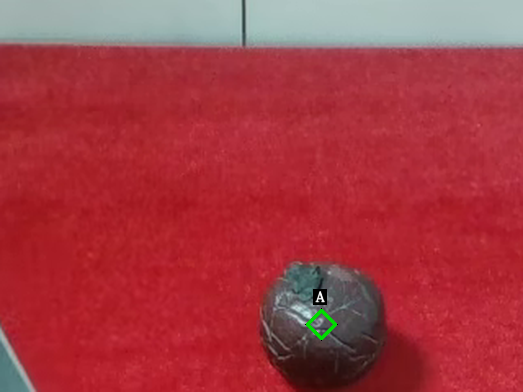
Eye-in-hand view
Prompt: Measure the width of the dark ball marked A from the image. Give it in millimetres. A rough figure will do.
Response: 64

